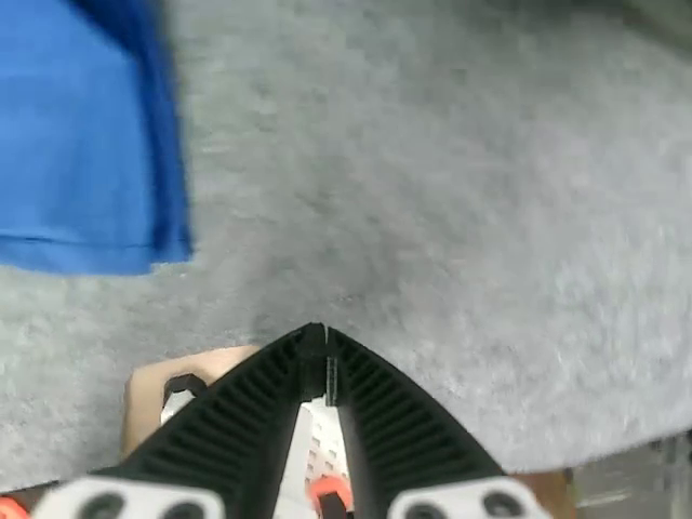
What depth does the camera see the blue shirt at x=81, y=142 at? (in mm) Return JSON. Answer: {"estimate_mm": 188}
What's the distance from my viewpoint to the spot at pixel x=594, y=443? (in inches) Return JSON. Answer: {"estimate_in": 9.3}
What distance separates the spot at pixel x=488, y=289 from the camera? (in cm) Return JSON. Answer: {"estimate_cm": 20.6}
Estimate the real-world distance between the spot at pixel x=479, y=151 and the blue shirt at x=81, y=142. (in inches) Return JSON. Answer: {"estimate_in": 6.0}
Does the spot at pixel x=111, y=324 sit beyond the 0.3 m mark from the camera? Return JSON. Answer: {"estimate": false}
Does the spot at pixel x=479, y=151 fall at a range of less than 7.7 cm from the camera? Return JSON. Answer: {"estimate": false}
